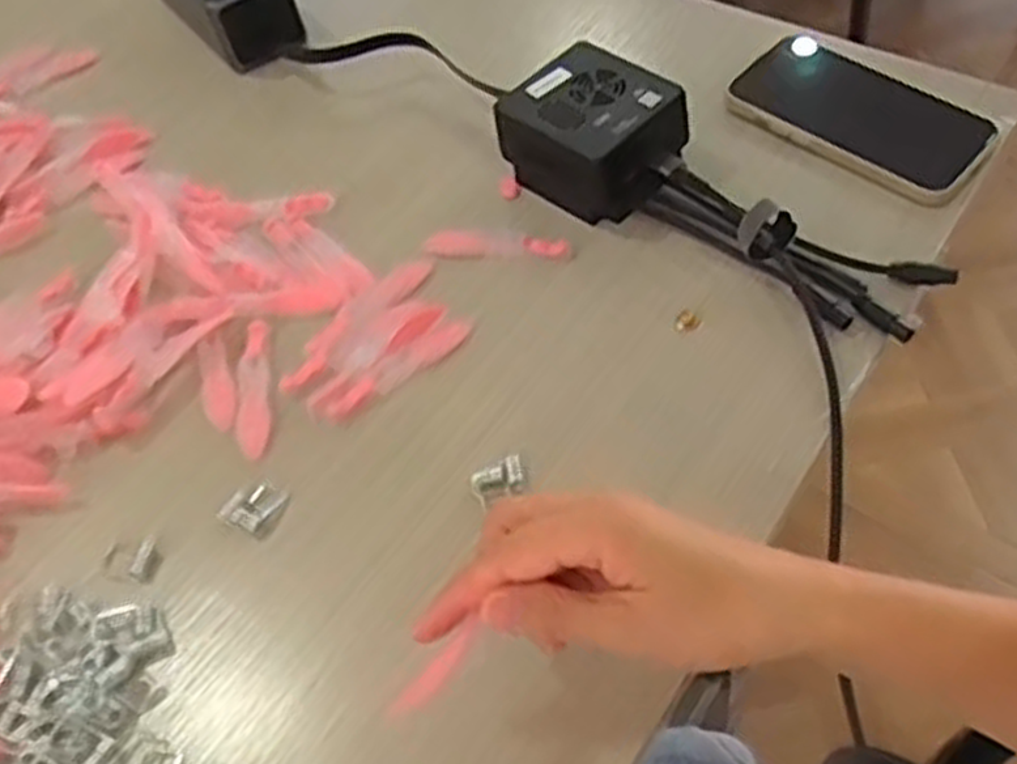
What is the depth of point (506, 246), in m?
0.516
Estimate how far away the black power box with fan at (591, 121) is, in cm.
53.2
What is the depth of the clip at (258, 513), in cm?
43.0
